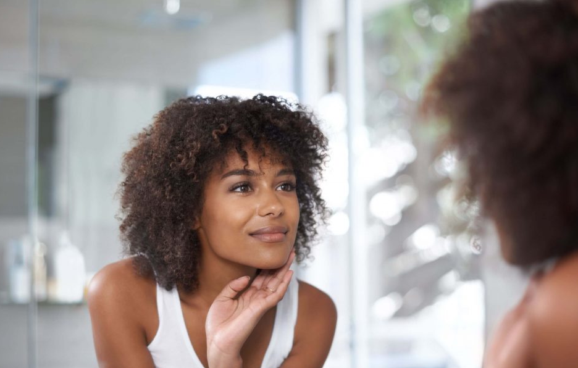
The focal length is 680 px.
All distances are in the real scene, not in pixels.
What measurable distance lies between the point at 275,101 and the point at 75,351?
99cm

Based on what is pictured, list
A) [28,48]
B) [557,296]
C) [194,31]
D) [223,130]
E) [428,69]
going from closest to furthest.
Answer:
[557,296] < [223,130] < [28,48] < [194,31] < [428,69]

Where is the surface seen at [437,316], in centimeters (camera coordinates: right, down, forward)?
(70, 63, 321)

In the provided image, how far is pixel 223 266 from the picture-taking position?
1012mm

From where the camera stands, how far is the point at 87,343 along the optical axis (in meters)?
1.67

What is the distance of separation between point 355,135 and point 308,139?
1396mm

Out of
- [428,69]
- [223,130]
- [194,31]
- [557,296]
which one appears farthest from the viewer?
[428,69]

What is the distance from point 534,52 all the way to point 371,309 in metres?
2.46

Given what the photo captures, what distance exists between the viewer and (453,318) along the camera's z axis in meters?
3.12

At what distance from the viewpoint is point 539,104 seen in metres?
0.59

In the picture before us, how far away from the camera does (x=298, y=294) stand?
1.10m

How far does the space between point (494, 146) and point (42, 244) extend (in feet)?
4.81

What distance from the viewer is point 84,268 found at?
5.97ft

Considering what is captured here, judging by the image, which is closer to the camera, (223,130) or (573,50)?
(573,50)

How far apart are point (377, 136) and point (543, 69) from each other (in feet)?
7.85

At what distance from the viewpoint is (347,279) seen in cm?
243

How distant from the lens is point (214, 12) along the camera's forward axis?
2142mm

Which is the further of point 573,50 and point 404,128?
point 404,128

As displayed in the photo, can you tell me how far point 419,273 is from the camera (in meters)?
3.22

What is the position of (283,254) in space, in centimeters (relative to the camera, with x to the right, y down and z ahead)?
(-1, 10, 96)

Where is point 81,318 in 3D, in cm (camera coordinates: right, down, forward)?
(-52, 34, 170)

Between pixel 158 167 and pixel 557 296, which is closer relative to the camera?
pixel 557 296

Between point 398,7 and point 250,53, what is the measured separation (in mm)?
1109
